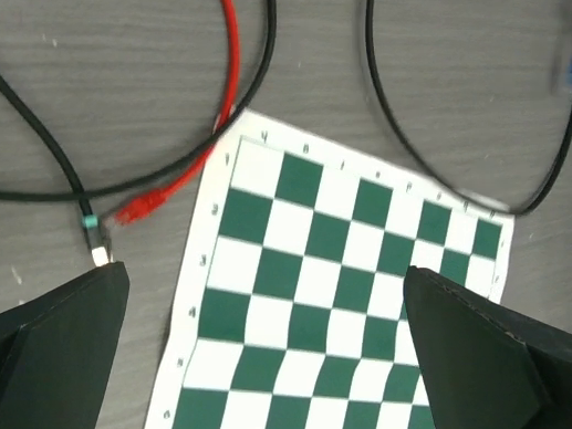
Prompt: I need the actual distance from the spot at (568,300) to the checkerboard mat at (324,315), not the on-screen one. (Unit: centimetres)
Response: 33.2

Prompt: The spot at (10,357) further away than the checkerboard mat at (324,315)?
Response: no

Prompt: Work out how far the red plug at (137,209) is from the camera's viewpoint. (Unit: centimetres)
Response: 30.9

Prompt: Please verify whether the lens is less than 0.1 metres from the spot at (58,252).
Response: no

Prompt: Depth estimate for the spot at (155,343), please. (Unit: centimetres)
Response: 32.6

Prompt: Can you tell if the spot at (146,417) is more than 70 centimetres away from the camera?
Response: no

